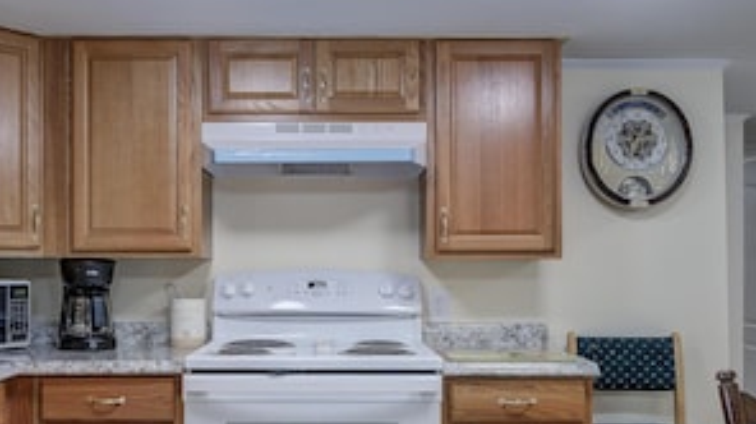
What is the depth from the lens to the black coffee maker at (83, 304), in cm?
276.6
